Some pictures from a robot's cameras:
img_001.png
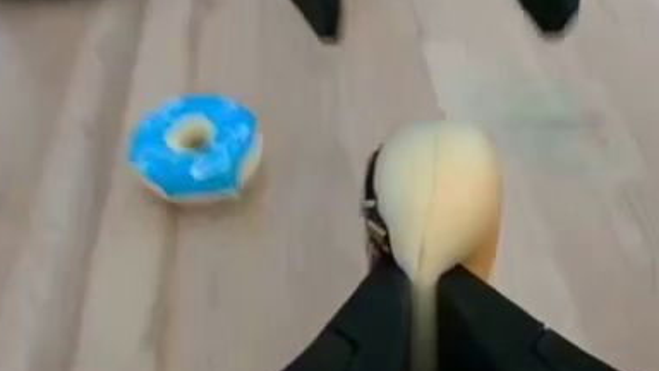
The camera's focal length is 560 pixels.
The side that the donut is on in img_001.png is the left.
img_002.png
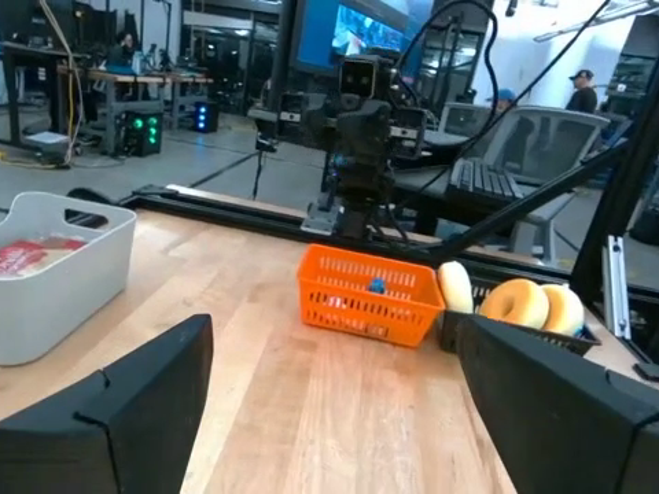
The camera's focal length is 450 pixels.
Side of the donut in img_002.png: right.
